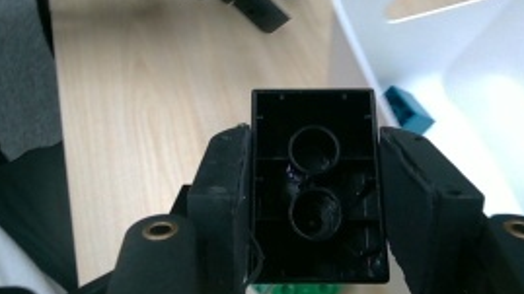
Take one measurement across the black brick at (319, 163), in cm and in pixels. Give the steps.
True size ≈ 5.0 cm
Endpoints: (319, 90), (319, 283)
Size in the image = 283 − 90 = 193 px
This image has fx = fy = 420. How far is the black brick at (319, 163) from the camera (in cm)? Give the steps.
Depth = focal length × true size / size in the image = 420 × 5.0 / 193 = 10.9 cm
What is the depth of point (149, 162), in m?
0.32
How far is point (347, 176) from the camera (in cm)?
10.5
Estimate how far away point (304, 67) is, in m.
0.36
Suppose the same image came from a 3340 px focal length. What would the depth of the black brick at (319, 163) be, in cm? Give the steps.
Depth = focal length × true size / size in the image = 3340 × 5.0 / 193 = 86.5 cm
